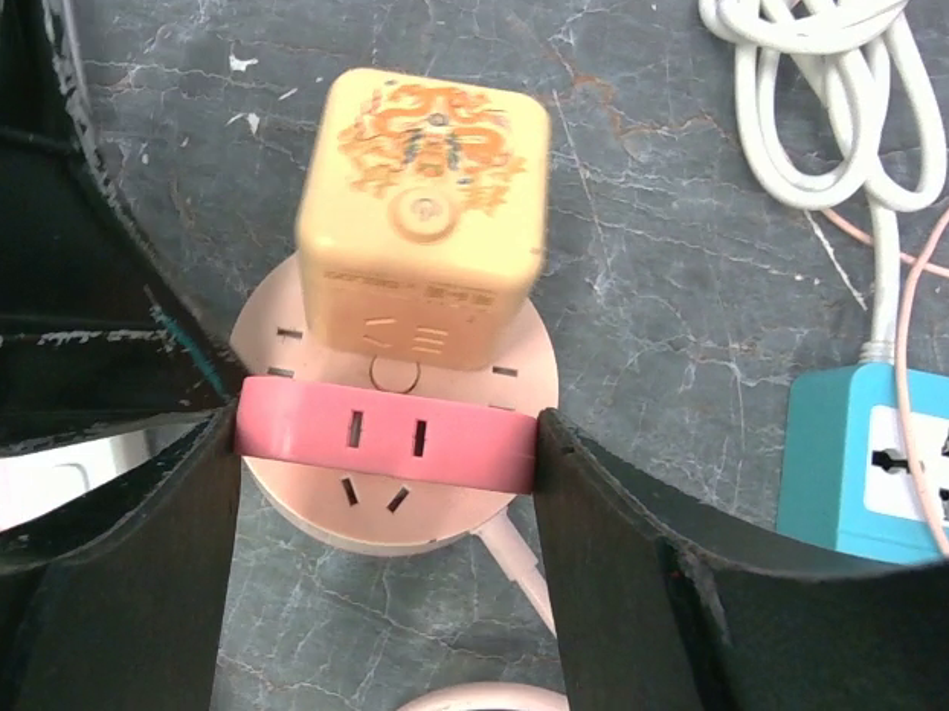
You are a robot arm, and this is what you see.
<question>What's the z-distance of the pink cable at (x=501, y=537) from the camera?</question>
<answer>8.3 inches</answer>
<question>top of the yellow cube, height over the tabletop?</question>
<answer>4.1 inches</answer>
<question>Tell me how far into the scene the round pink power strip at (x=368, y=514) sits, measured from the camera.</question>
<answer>7.2 inches</answer>
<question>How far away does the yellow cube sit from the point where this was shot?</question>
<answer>5.4 inches</answer>
